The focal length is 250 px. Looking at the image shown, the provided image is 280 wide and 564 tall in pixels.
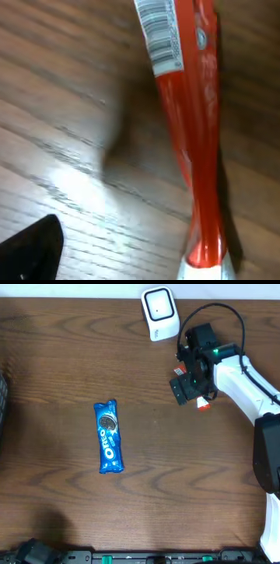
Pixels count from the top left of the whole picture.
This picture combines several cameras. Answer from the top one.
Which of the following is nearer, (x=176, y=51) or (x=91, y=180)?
(x=176, y=51)

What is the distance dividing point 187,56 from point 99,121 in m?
0.049

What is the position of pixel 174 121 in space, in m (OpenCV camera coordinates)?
(0.015, -0.008, 0.108)

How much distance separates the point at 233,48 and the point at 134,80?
0.046 m

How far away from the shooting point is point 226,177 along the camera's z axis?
11.9 centimetres

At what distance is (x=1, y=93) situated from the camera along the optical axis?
0.122m

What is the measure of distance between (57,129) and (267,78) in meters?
0.098

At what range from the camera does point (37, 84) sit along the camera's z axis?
0.119m

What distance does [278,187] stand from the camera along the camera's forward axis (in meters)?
0.117

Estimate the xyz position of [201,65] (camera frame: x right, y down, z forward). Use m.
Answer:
(0.025, -0.030, 0.100)

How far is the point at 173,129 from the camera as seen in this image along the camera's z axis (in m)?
0.109

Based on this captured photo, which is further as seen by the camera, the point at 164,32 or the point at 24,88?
the point at 24,88

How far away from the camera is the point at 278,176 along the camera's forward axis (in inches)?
4.57

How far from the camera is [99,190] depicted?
0.417 ft

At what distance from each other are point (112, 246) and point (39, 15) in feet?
0.369

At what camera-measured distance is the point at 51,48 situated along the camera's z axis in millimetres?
115
